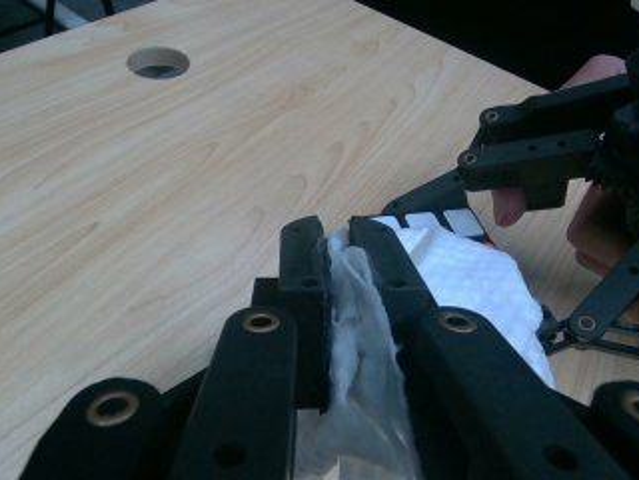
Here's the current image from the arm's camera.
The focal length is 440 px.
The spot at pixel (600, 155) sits 17.4 cm from the camera.
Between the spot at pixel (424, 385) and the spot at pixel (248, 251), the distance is 18.7 cm.
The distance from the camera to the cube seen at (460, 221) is 18.7 cm.
